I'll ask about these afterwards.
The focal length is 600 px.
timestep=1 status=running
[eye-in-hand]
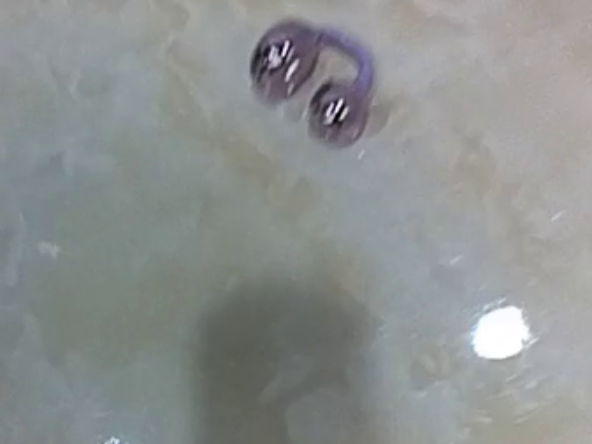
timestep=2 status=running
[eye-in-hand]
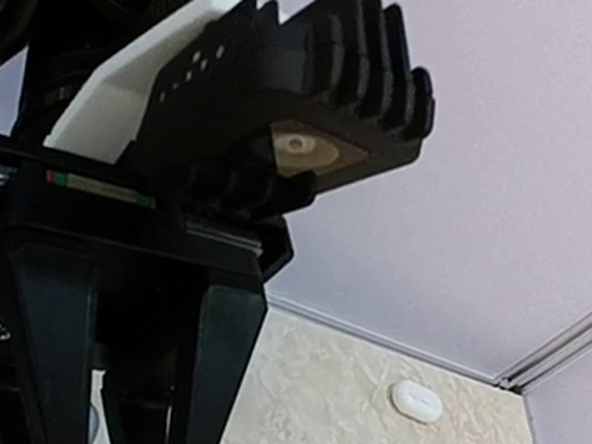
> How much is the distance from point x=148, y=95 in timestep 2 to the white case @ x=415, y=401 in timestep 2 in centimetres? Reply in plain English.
Roughly 56.0 cm in a straight line.
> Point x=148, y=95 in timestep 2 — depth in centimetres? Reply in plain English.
The camera is 12.9 cm from point x=148, y=95 in timestep 2.
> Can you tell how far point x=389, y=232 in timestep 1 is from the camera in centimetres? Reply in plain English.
Approximately 13.0 cm.
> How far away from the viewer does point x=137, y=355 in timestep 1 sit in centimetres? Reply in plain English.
It's 13.3 cm away.
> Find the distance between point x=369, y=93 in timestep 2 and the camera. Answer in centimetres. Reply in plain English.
The camera is 9.1 cm from point x=369, y=93 in timestep 2.
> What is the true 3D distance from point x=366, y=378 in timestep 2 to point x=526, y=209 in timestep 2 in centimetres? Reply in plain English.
Roughly 24.9 cm in a straight line.
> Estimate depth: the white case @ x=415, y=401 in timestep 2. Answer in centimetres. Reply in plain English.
The white case @ x=415, y=401 in timestep 2 sits about 61.9 cm away.
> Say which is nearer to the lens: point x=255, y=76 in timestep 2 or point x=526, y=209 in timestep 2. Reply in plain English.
Point x=255, y=76 in timestep 2, by the look of it.
